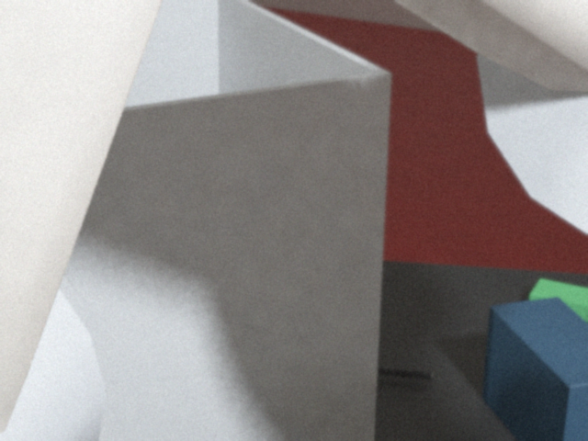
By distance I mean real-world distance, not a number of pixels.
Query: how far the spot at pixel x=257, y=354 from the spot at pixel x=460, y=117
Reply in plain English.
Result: It comes to 116 inches.
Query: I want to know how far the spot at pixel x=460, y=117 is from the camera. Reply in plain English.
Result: The spot at pixel x=460, y=117 sits about 138 inches away.
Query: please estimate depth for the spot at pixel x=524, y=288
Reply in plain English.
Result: Its depth is about 35 inches.
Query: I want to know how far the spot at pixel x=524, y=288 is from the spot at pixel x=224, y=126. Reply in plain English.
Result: Best guess: 15 inches.
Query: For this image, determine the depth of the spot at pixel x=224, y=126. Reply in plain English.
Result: About 22 inches.
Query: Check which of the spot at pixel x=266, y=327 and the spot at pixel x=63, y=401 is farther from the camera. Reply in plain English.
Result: That's the spot at pixel x=266, y=327.
